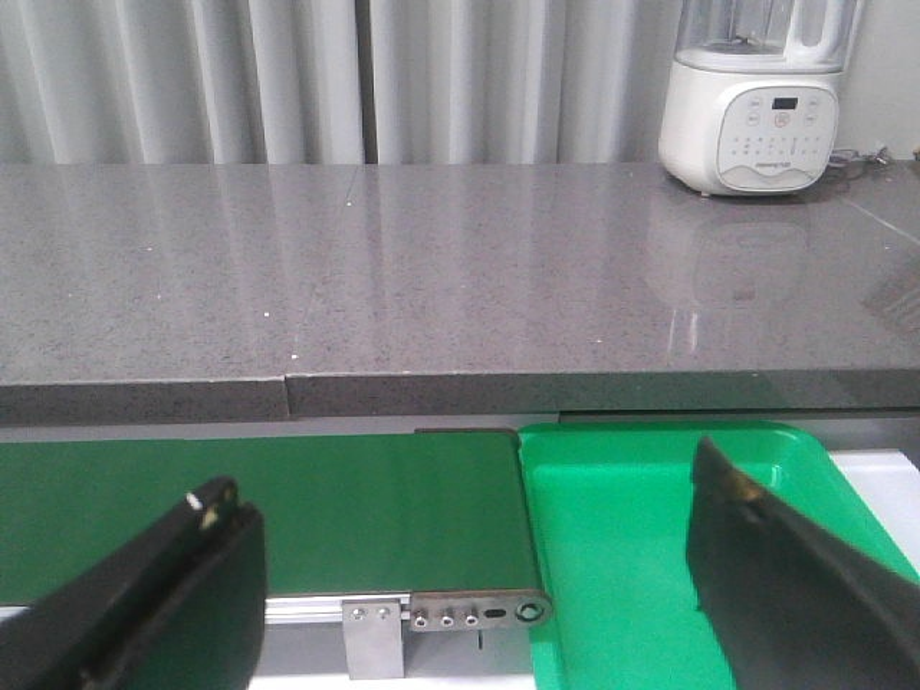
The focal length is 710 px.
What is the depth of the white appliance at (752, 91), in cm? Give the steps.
Actual size ≈ 21.2 cm
Endpoints: (670, 78), (837, 106)
Size in the image = sqrt((837 - 670)^2 + (106 - 78)^2) = 169 px
Depth = focal length * actual size / size in the image = 710 * 21.2 / 169 = 89.1 cm
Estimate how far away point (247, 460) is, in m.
0.510
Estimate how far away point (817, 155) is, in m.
0.923
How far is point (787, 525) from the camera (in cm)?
9.1
